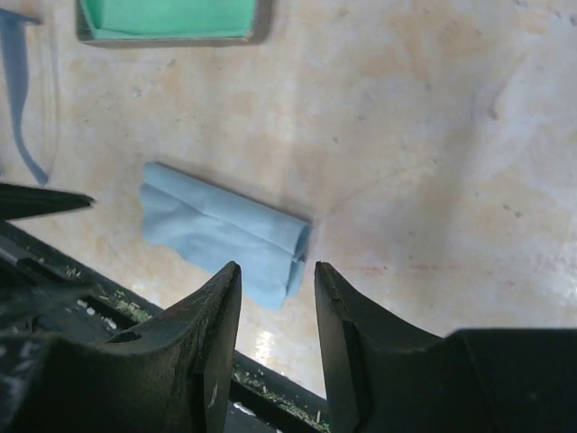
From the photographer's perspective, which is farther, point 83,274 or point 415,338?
point 83,274

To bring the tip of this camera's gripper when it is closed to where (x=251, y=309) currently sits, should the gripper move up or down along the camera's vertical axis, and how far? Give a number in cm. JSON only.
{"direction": "down", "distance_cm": 4.1}

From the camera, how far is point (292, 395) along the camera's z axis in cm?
25.4

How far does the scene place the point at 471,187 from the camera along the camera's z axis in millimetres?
158

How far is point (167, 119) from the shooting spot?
248 millimetres

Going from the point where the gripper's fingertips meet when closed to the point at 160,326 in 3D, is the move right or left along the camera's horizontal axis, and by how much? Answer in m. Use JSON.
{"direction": "left", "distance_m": 0.026}

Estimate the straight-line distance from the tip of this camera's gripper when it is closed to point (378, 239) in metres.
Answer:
0.062

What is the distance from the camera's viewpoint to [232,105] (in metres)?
0.218

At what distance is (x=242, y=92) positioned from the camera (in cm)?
21.2

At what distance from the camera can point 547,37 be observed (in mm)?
136

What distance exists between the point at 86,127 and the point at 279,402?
27.4cm

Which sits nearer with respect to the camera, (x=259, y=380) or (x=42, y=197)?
(x=42, y=197)

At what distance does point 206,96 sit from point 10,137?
11.10 inches

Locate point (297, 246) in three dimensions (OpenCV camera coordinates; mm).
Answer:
(6, 16, 206)

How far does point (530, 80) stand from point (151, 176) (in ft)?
0.759

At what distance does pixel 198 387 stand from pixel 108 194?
0.267 meters

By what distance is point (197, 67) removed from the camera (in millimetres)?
226

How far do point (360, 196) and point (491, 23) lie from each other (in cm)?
9.3

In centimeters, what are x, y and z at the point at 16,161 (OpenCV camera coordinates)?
(-29.0, -6.2, 37.3)

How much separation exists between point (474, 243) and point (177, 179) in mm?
188

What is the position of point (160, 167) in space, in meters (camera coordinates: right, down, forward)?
(-0.092, -0.038, 0.255)

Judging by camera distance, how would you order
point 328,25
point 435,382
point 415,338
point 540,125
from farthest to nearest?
point 328,25 → point 540,125 → point 415,338 → point 435,382

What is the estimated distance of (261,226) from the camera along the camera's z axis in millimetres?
216

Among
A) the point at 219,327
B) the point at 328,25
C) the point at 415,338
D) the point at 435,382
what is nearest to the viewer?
the point at 435,382

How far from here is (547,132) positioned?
0.141m

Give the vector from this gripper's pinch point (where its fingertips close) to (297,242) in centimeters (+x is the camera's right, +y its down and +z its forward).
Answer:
(0.9, -0.7, 5.6)

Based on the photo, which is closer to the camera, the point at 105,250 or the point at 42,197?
the point at 42,197
